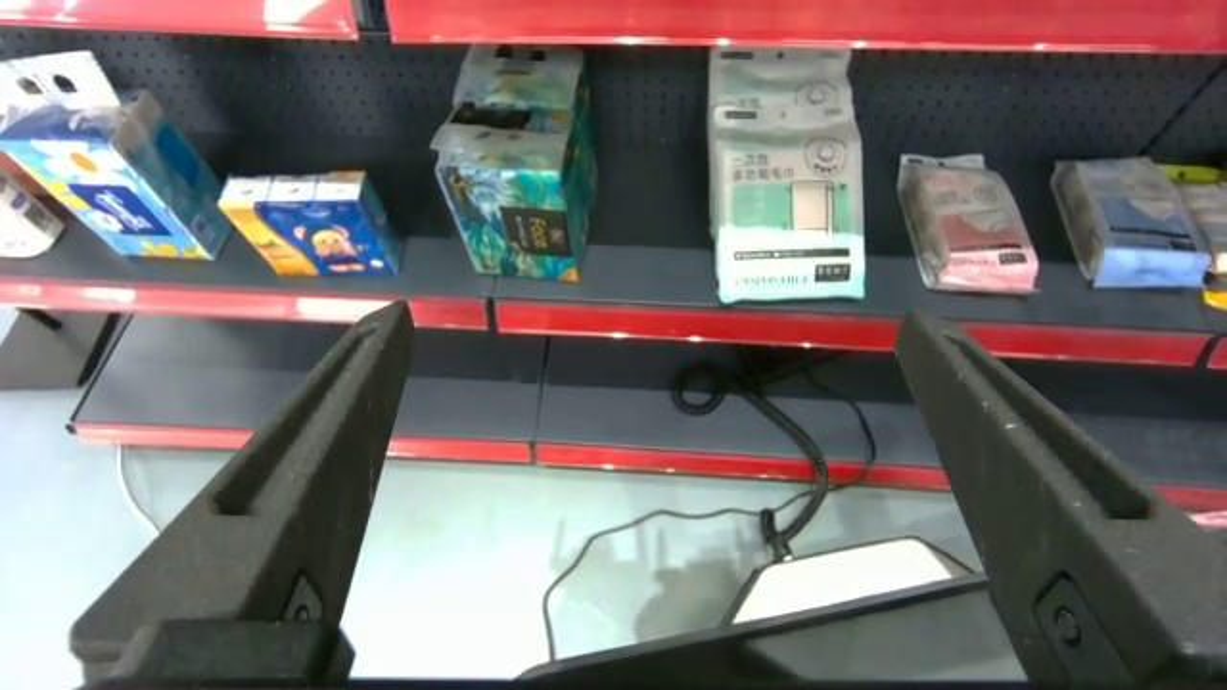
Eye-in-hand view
| the box at (309,219) width, estimated | 0.162 meters. |
| range the box at (309,219) to the shelf lip at (1028,342) | 0.850 meters. |
| the box at (309,219) depth estimate | 0.686 meters. |
